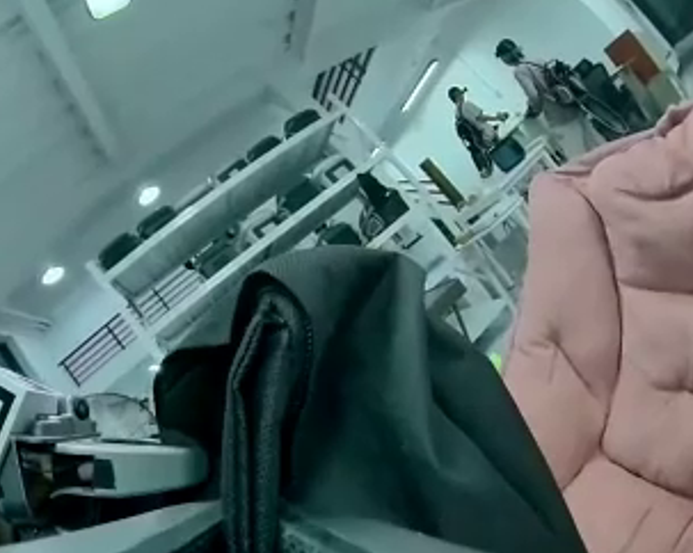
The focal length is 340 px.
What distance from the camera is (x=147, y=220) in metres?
2.058

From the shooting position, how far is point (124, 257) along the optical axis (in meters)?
1.932

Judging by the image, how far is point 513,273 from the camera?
303.8 cm

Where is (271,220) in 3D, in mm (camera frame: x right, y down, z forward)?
(-519, -405, 2422)

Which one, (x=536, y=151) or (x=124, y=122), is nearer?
(x=124, y=122)

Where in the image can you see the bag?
(405,417)

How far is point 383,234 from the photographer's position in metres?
2.342

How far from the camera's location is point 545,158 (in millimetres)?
2914

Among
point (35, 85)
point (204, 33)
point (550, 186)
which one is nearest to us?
point (550, 186)

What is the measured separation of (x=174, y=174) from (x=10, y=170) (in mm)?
1543

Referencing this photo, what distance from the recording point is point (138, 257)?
6.133 ft

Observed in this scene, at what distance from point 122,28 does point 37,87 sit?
2.099ft

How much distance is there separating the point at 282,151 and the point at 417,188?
3.118 feet

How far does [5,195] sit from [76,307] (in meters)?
1.909

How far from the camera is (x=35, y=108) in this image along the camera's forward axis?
1.528m

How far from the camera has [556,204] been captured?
0.660 m

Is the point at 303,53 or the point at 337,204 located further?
the point at 303,53

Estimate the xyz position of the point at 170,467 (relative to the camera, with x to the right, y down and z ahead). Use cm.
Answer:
(-10.2, 11.5, 16.8)
